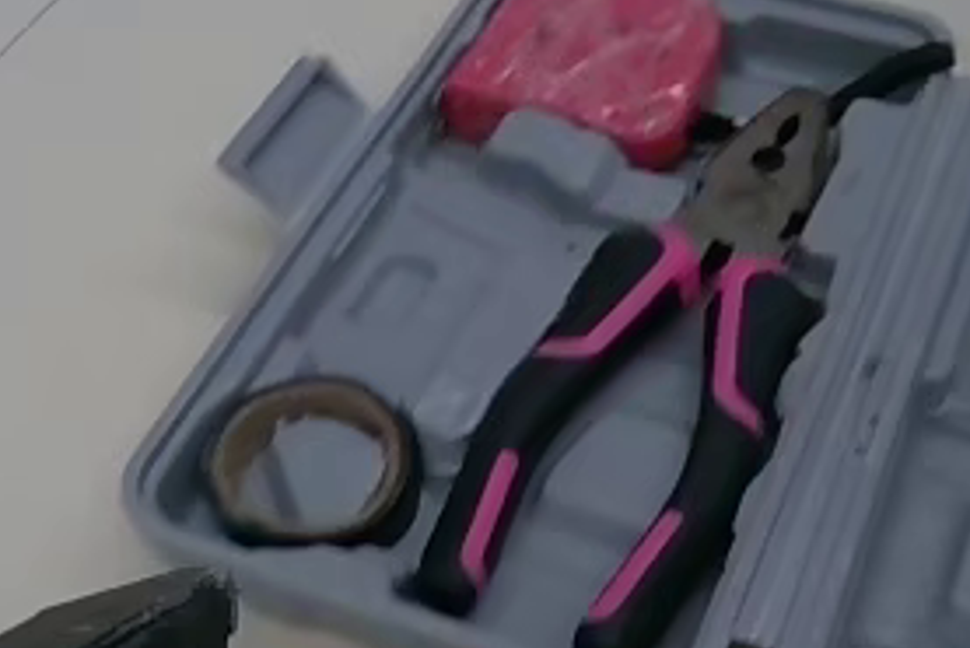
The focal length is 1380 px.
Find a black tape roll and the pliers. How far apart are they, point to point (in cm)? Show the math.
Black tape roll: pixel (250, 422), depth ≈ 27.1 cm
Pliers: pixel (723, 250), depth ≈ 29.4 cm
Difference in the image plane ≈ 10.3 cm
Depth difference = 29.4 − 27.1 = 2.3 cm
Total distance = √(difference in the image plane² + depth difference²) = √(10.3² + 2.3²) = 10.6 cm
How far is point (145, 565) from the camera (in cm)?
27.0
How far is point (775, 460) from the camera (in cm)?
25.7
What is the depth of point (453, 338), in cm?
28.7
